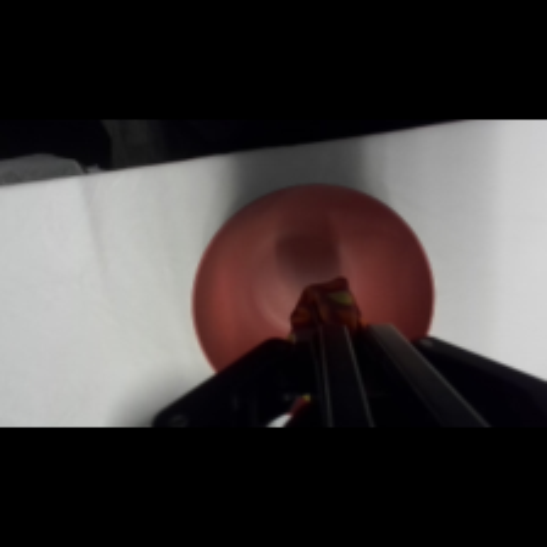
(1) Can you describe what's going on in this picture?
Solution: A dark gripper is holding a crinkled red and orange item with a bit of yellow-green on it, above a reddish bowl. The bowl sits on a white surface, and the area beyond the surface is dark.
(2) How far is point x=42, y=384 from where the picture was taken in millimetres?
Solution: 289 millimeters.
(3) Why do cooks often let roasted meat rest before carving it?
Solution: Resting helps the meat keep more of its juices when it is cut.
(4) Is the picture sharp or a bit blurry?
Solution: A bit blurry
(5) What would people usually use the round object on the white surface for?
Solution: It's a bowl, normally used for holding or serving food.
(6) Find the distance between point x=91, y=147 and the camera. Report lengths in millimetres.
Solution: 904 millimeters.
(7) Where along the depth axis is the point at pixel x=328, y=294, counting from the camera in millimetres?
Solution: 143 millimeters.
